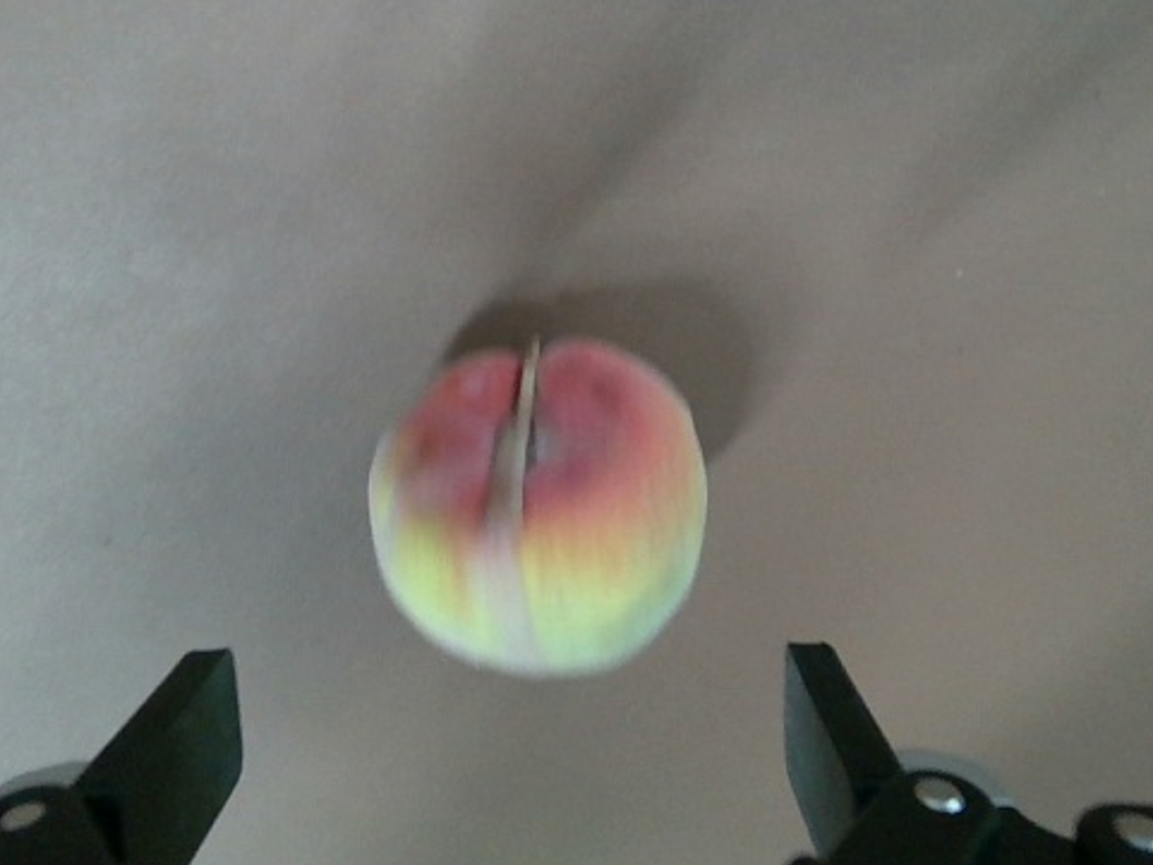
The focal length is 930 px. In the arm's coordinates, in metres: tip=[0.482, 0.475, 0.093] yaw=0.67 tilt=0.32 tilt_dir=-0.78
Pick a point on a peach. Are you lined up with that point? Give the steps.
Peach: pixel (538, 490)
Spot straight below the gripper: (513, 587)
Offset right in the image ~ 0.005 m
Offset up in the image ~ 0.018 m
Image right, in the arm's axes = (cos(yaw), sin(yaw)) = (cos(0.67), sin(0.67)) = (0.784, 0.621)
Image up, in the arm's axes = (-sin(yaw), cos(yaw)) = (-0.621, 0.784)
Move = offset right * image right + offset up * image up = 0.005 * (0.784, 0.621) + 0.018 * (-0.621, 0.784) = (-0.007, 0.017) m
Target = tip + move = (0.482, 0.475) + (-0.007, 0.017) = (0.475, 0.492) m
Distance to move = sqrt((-0.007)**2 + 0.017**2) = 0.018 m
Lined up (within 0.02 m)? 0.018 < 0.02, so yes
